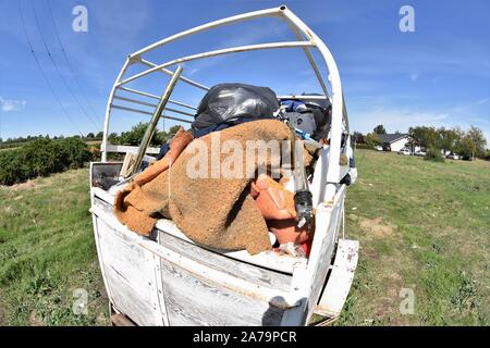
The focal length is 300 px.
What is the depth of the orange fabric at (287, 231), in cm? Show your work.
Opposite edges: (268, 229), (313, 230)
True size ≈ 24.5 cm
Size in pixels = √((313 - 268)² + (230 - 229)²) = 45 px
Distance = focal length × true size / size in pixels = 300 × 24.5 / 45 = 163.3 cm
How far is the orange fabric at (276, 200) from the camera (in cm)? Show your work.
Opposite edges: (266, 175), (266, 219)
True size ≈ 24.1 cm
Size in pixels = 219 - 175 = 44 px
Distance = focal length × true size / size in pixels = 300 × 24.1 / 44 = 164.3 cm
